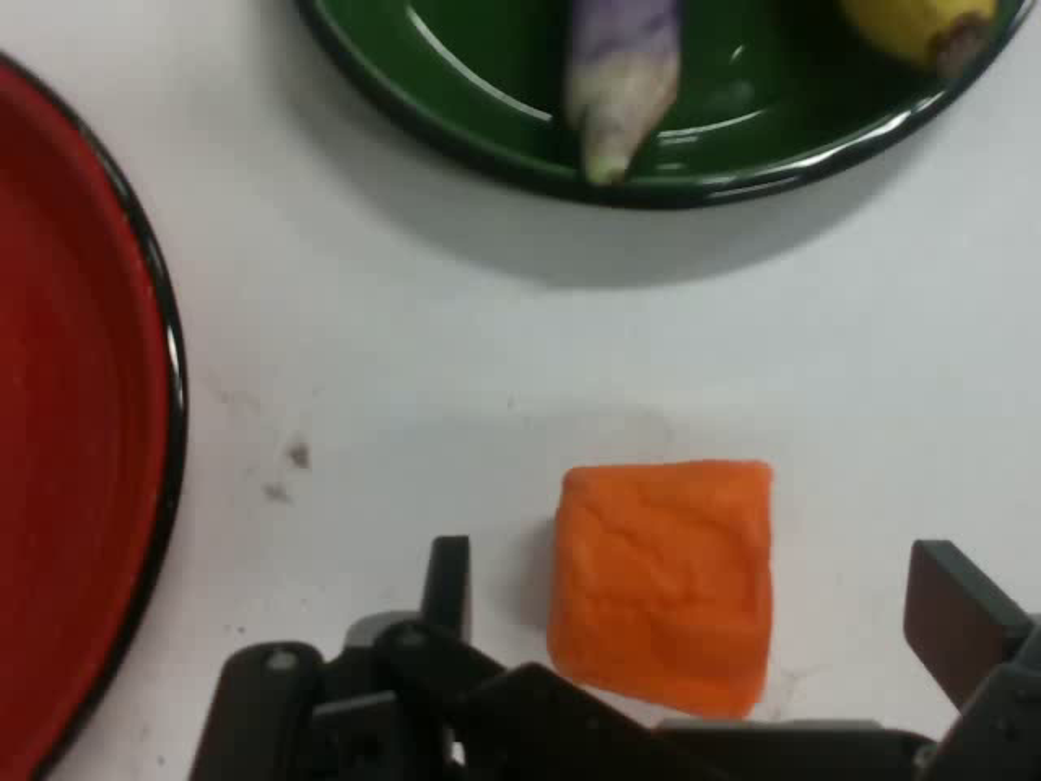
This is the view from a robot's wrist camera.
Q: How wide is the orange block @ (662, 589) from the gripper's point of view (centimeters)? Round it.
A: 4 cm
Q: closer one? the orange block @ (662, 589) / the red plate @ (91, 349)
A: the orange block
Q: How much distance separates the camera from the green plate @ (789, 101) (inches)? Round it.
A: 11 in
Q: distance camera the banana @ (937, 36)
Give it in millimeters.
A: 234 mm
